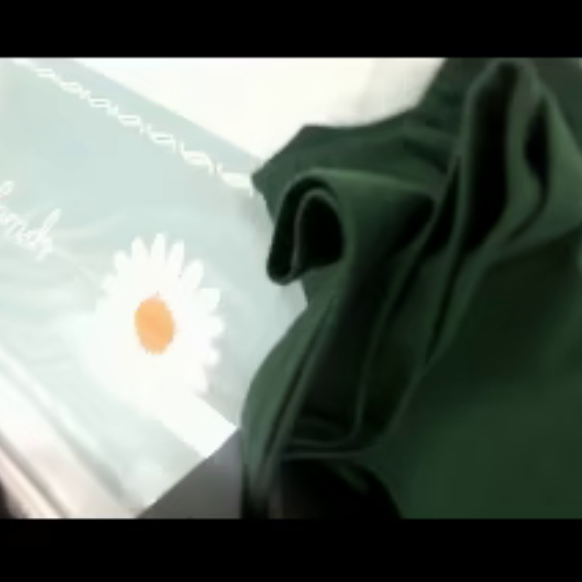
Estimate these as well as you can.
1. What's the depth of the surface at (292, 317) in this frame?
About 14.6 inches.
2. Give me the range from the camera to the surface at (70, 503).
About 19.6 inches.
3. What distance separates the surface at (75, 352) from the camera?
About 19.3 inches.
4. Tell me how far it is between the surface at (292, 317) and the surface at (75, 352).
About 8.4 inches.
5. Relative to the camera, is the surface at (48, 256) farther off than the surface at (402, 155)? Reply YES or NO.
YES.
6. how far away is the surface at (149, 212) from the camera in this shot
About 17.3 inches.
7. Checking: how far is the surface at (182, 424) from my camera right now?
About 16.9 inches.
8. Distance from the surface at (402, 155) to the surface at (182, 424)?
About 9.1 inches.
